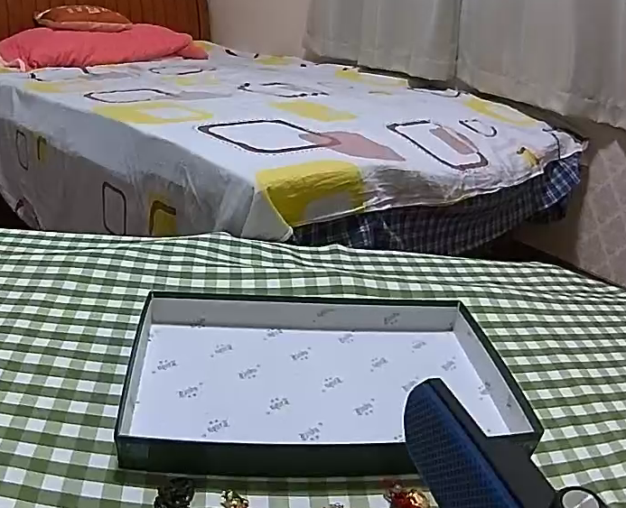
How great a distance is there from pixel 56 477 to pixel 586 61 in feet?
6.083

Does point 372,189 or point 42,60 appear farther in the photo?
point 42,60

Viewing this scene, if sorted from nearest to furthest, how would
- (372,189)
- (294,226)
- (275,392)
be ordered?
(275,392), (294,226), (372,189)

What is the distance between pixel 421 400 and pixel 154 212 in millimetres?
917

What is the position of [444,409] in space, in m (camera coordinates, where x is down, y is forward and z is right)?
(0.030, 0.107, 0.027)

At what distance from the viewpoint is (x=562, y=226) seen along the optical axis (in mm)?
1898

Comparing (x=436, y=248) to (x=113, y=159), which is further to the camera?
(x=436, y=248)

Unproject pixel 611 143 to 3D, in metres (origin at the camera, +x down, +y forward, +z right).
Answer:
(-0.352, 1.699, 1.050)

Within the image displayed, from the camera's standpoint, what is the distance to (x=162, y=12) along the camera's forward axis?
2748 millimetres

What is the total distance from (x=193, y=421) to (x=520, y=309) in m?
0.436

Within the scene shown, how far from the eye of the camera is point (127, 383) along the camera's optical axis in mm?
404

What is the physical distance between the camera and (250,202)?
0.793m

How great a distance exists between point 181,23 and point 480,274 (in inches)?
102.96

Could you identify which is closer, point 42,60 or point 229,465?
point 229,465

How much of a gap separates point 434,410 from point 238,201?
2.386ft

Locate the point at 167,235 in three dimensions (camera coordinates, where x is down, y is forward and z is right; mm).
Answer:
(-32, 953, -254)

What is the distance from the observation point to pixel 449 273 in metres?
0.783

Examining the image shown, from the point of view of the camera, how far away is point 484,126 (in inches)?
61.79

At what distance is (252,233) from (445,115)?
98.0cm

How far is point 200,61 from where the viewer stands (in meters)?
2.249

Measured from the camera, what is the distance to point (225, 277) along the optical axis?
0.651 metres

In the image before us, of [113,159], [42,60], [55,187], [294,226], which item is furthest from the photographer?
[42,60]

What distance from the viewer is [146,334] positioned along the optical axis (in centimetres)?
50.6
